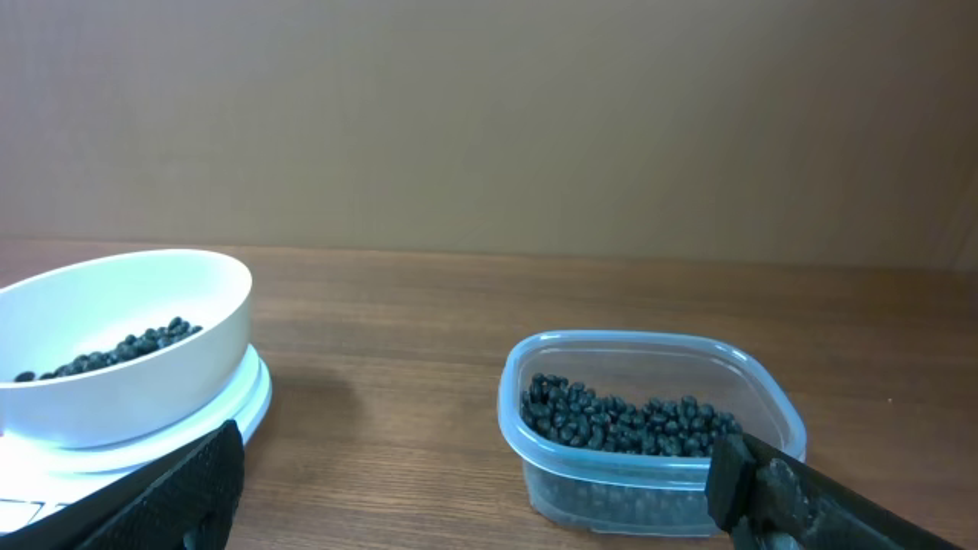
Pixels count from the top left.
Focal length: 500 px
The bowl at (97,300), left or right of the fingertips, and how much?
I'd say 29.0 centimetres left.
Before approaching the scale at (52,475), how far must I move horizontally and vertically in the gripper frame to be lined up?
The gripper should go 25.1 centimetres left and 15.4 centimetres down.
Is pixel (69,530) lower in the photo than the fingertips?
Yes.
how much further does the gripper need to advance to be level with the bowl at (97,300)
25.0 centimetres from the fingertips.
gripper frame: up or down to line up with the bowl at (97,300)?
In the tool frame, the vertical direction toward the bowl at (97,300) is down.
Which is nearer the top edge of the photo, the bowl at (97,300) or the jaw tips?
The bowl at (97,300) is nearer the top of the photo than the jaw tips.
